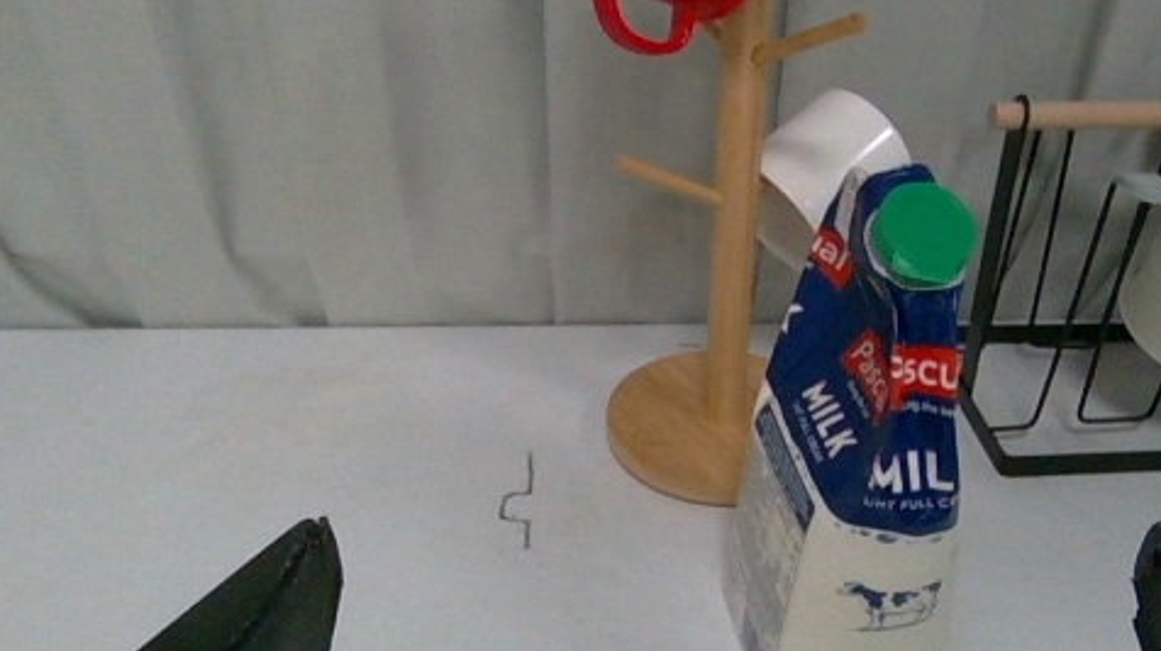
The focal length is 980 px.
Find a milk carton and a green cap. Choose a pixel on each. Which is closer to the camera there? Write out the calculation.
Milk carton: at (837, 588), depth ~ 32.4 cm
Green cap: at (925, 230), depth ~ 28.0 cm
Depths: 28.0 < 32.4
Closer to the camera: green cap
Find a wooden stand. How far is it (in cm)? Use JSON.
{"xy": [681, 408], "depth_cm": 52.1}
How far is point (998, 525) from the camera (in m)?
0.466
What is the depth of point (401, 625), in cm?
41.2
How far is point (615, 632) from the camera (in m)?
0.410
